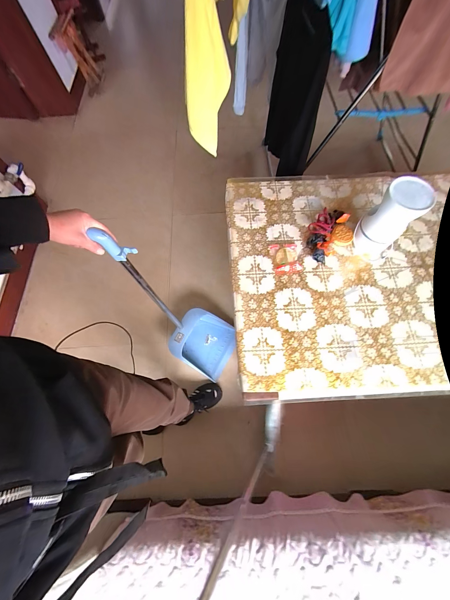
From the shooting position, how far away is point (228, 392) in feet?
3.409

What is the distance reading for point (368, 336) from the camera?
699 mm

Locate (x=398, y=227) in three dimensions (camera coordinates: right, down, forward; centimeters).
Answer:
(50.6, -21.2, 68.2)

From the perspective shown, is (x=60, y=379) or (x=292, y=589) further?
(x=292, y=589)

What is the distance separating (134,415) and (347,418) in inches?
29.43

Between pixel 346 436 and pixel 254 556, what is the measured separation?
46.3 cm

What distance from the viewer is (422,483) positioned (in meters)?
0.740

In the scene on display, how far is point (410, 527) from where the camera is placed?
58.7 cm

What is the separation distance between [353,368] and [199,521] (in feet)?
2.005

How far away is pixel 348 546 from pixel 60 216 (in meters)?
0.947

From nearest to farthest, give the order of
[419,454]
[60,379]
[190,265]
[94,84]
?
[60,379], [419,454], [190,265], [94,84]

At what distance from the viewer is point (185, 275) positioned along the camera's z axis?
1.309 metres

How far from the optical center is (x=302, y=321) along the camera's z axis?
0.719 metres

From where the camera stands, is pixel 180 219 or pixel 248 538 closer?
pixel 248 538

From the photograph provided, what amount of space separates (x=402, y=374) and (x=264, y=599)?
0.635 meters

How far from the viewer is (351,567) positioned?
1.784ft

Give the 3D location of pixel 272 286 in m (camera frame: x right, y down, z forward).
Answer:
(0.155, -0.044, 0.758)

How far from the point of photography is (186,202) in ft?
4.866

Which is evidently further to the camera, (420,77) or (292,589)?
(420,77)

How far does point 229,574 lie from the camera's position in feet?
1.810

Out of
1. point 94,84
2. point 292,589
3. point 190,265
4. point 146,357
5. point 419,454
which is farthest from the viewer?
point 94,84

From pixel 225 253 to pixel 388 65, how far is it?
93.2 cm

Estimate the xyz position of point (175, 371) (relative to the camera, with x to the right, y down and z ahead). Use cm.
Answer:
(-23.4, 33.6, 110.2)
